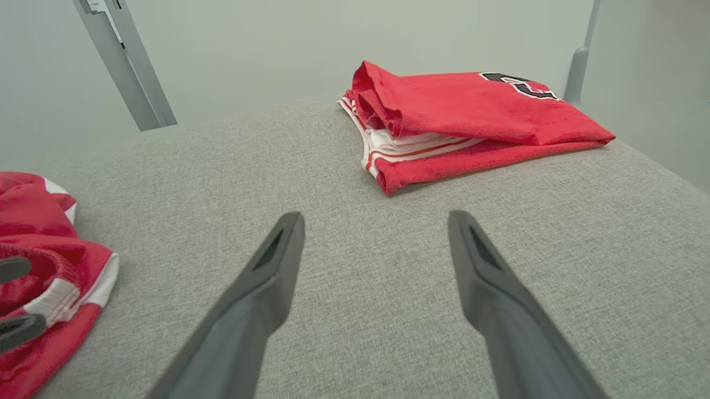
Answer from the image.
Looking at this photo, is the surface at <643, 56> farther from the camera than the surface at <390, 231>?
yes
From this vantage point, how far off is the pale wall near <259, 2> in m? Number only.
0.647
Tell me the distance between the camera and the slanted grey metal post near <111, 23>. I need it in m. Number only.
0.618
